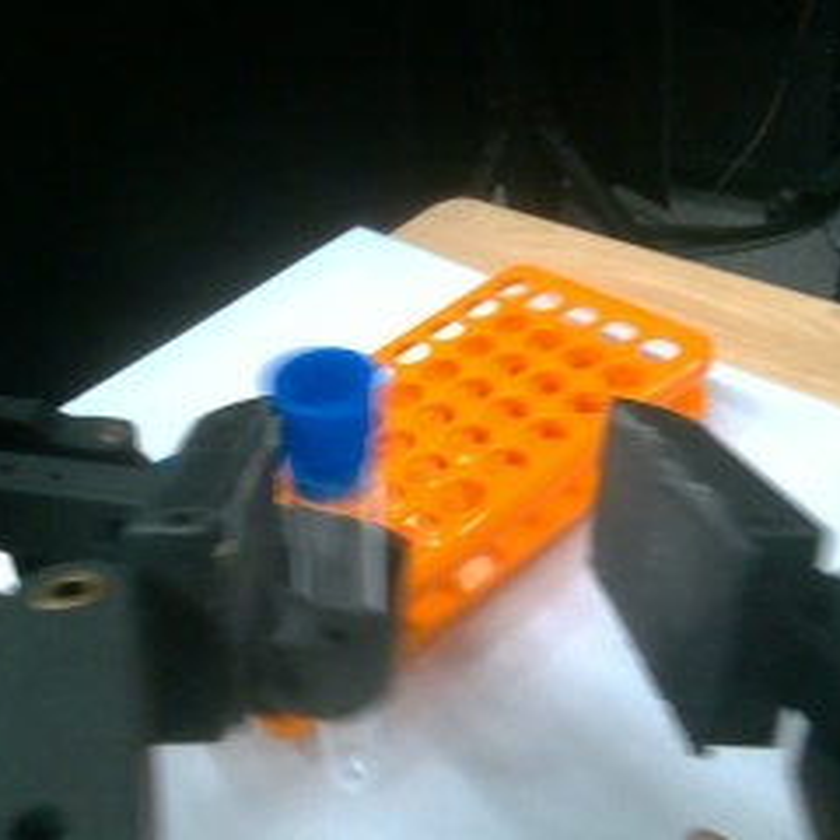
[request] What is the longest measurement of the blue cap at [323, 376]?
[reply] 2.3 centimetres
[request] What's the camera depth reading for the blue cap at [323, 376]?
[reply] 11.5 centimetres
